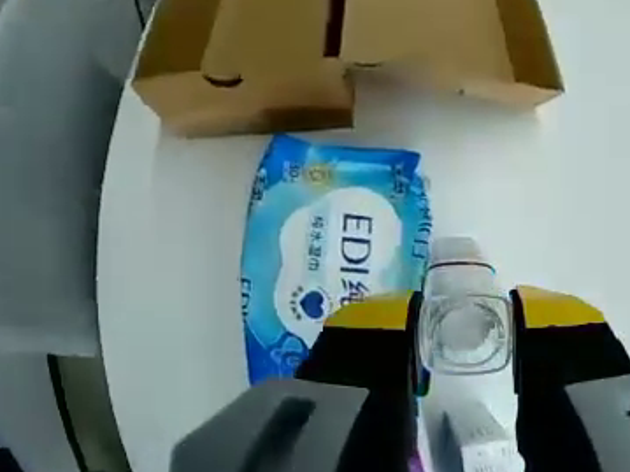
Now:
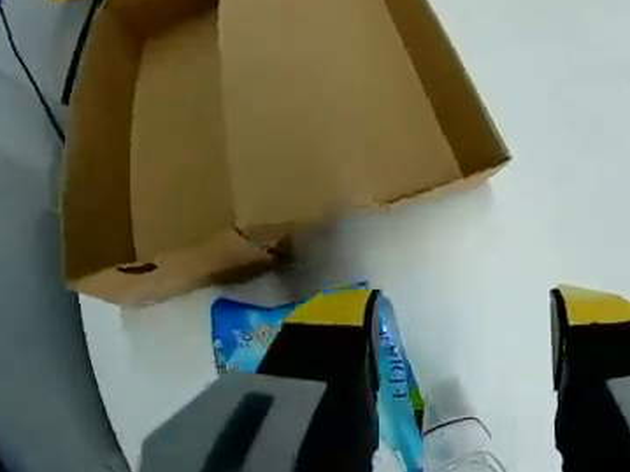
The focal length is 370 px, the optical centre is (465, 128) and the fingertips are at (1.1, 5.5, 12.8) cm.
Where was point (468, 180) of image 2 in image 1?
[525, 92]
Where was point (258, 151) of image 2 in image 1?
[368, 11]
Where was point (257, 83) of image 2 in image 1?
out of view
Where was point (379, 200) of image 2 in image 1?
[457, 73]
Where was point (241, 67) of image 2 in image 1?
out of view
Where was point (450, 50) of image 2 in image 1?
[532, 0]
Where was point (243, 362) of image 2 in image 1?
[282, 193]
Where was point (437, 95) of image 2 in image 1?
[511, 28]
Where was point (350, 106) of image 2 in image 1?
[443, 9]
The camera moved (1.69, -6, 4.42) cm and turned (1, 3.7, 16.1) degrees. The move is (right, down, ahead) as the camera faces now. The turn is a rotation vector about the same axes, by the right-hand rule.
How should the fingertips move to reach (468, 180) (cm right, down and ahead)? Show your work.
In image 1: (525, 92)
Lens distortion: small
Without the rotation = (525, 92) rotated by (-1, -3.7, -16.1) degrees = (490, 87)
Shift in y = 87 - 180 = -93 px
Pixels from centre = 87 - 128 = -41 px
Depth = (focal length * move down - pixels from centre * move ahead) / shift = (370 * (-6) - (-41) * 4.42) / (-93) = (-2220 - (-181.22)) / (-93) = -2038.78 / (-93) = 21.9 cm
Right of the camera = (x - centre x) * depth / focal length = (468 - 465) * 21.9 / 370 = 0.2 cm
Down from the camera = (y - centre y) * depth / focal length = (180 - 128) * 21.9 / 370 = 3.1 cm
From the fingertips = (right, down, depth) - fingertips = (0.2, 3.1, 21.9) - (1.1, 5.5, 12.8) = (-0.9, -2.4, 9.1) cm
Between the fingers? no
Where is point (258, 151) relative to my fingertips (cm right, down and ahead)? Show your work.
In image 1: (368, 11)
Lens distortion: too large to triangulate
Estimated depth ~ 17.5 cm
Right of the camera ~ -11.0 cm
Down from the camera ~ 1.2 cm
From the fingertips = (right, down, depth) - fingertips = (-11.0, 1.2, 17.5) - (1.1, 5.5, 12.8) = (-12.1, -4.3, 4.7) cm
Between the fingers? no
